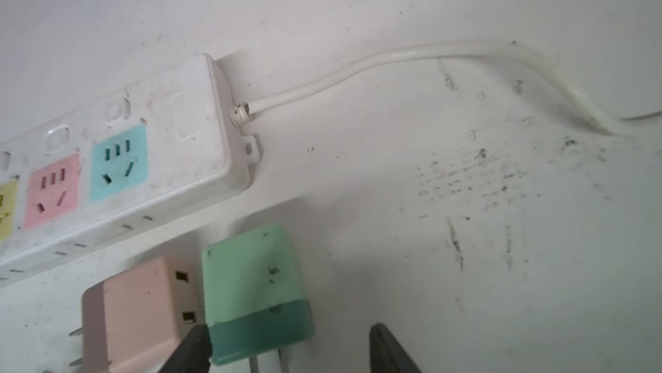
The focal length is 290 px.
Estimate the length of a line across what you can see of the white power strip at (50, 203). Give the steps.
Actual size ≈ 8.3 cm
Endpoints: (21, 134), (74, 259)
Size in the image = sqrt((74 - 21)^2 + (259 - 134)^2) = 136 px
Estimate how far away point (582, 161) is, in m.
0.131
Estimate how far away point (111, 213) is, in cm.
14.5
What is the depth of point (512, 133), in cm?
14.2
